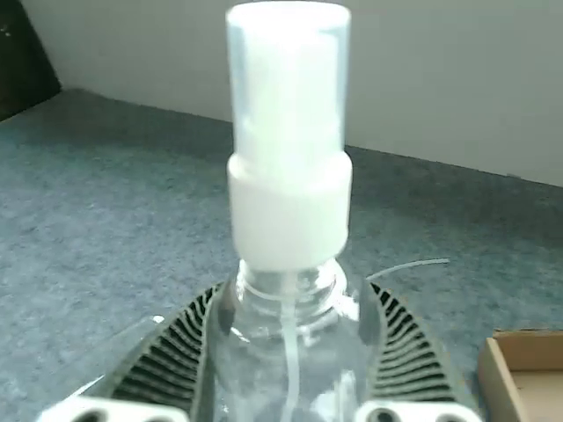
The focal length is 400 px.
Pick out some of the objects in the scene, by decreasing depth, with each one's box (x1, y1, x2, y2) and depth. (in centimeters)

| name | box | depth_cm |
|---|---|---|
| clear plastic object | [33, 315, 165, 406] | 28.7 |
| brown cardboard box | [478, 330, 563, 422] | 26.6 |

